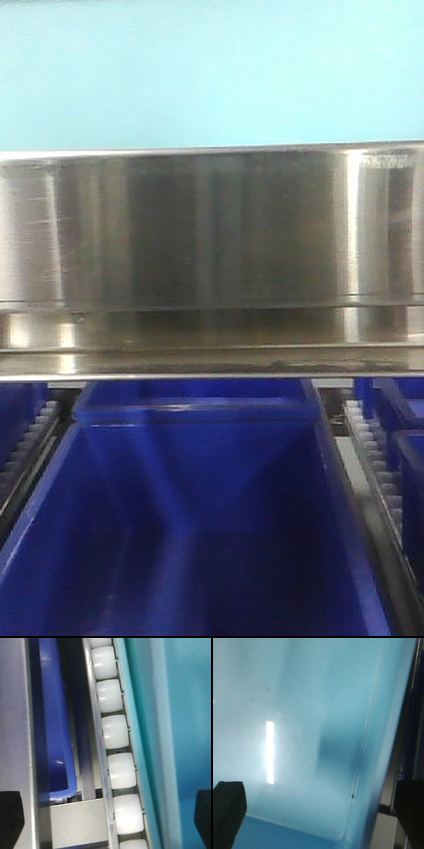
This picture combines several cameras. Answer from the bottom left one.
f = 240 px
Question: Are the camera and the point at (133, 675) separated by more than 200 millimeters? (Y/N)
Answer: N

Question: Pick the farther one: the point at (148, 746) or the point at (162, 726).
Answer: the point at (148, 746)

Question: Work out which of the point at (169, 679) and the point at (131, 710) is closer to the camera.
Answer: the point at (131, 710)

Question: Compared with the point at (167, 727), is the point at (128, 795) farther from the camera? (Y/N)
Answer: Y

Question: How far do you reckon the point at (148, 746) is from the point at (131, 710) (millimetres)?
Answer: about 35 millimeters

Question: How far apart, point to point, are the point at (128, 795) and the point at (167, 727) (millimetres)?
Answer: about 106 millimeters

